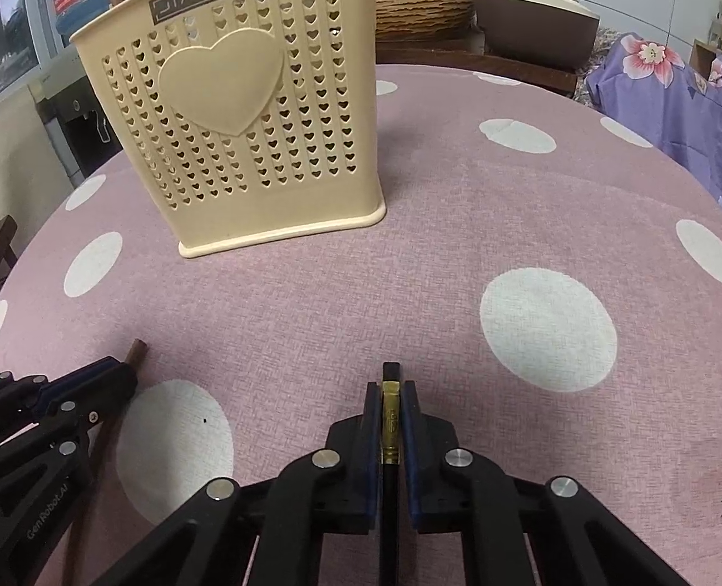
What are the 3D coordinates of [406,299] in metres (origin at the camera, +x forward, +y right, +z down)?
(0.158, 0.021, 0.003)

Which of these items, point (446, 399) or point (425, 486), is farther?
point (446, 399)

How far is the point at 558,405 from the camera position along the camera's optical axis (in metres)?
0.116

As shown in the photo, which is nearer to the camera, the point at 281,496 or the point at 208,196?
the point at 281,496

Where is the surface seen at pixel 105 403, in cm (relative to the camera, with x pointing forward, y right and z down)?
(11.5, -11.5, 4.7)

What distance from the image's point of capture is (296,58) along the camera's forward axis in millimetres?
115

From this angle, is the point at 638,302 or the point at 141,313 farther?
the point at 141,313

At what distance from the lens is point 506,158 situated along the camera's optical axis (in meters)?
0.232

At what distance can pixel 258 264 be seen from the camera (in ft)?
0.606

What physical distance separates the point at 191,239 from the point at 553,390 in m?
0.209

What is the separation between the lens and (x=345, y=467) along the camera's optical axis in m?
0.071

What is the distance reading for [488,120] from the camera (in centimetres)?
27.9

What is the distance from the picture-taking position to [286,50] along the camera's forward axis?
11.2 centimetres

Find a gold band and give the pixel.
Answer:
[391, 419]

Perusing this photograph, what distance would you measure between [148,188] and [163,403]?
0.114 meters

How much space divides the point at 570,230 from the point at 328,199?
0.475 feet

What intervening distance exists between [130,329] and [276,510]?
0.165 metres

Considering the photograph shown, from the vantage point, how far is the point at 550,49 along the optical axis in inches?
16.17
